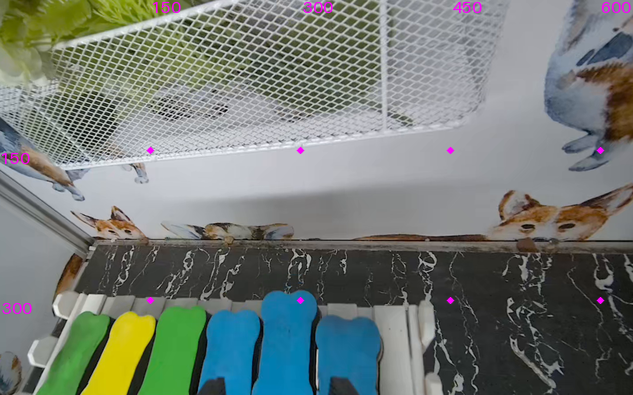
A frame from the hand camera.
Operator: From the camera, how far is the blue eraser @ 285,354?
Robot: About 17.4 cm.
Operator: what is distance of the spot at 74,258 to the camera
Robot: About 68.2 cm.
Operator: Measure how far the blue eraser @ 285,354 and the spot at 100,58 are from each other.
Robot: About 22.3 cm.
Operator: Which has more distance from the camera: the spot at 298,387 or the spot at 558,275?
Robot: The spot at 558,275.
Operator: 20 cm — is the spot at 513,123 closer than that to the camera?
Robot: No.
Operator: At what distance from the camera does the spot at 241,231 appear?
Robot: About 61.7 cm.
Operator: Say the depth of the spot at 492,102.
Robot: About 36.1 cm.
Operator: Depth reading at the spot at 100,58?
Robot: About 19.6 cm.
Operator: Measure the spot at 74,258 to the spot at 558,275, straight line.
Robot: About 99.0 cm.
